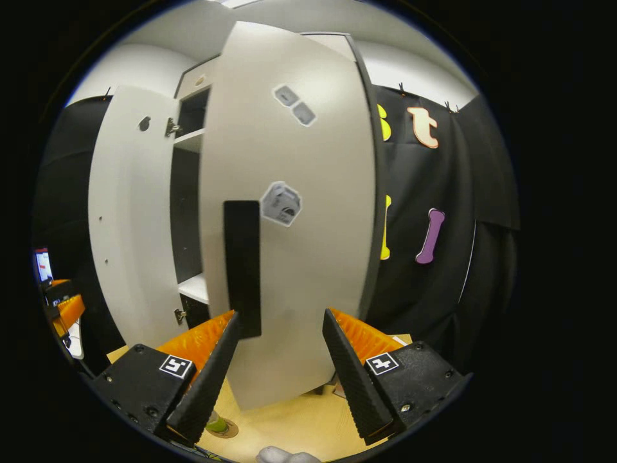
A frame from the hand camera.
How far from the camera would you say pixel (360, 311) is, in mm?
333 millimeters
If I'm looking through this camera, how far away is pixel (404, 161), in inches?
31.9 inches
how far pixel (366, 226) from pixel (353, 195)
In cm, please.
6.3 centimeters
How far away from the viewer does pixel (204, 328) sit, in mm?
101 millimeters
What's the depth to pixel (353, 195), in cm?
29.4 centimeters
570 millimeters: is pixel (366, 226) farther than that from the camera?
No
